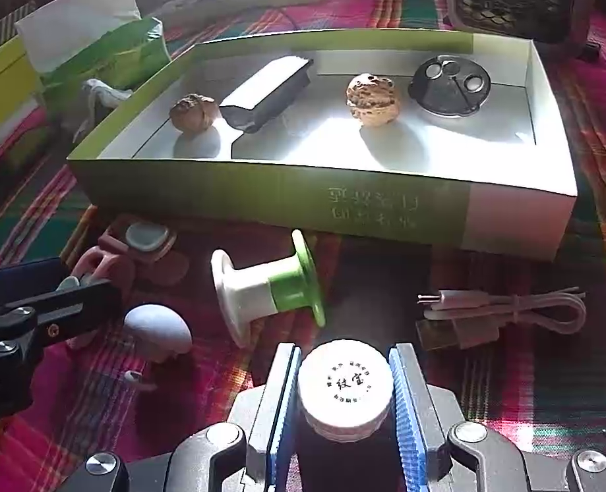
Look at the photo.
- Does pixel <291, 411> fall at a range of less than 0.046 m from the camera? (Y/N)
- N
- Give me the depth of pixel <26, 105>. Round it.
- 0.44 m
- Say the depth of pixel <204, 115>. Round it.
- 0.23 m
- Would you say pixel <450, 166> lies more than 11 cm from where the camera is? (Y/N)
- Y
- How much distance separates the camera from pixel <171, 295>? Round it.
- 0.16 m
